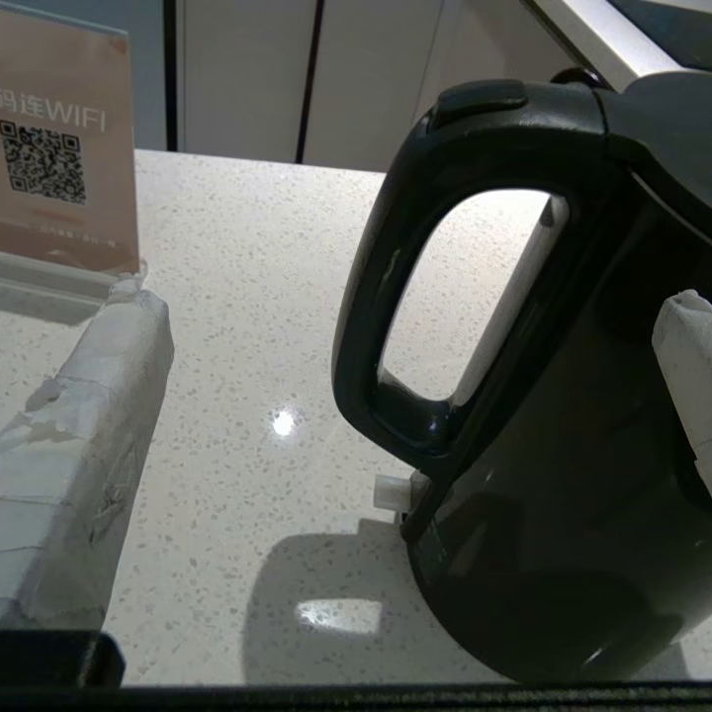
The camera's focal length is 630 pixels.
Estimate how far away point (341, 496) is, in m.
0.33
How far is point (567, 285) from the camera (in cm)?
18.5
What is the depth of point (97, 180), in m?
0.36
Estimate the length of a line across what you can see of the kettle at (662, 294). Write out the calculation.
Real span ≈ 20.8 cm
Edges: (662, 75), (662, 649)
Span in pixels = 649 - 75 = 574 px
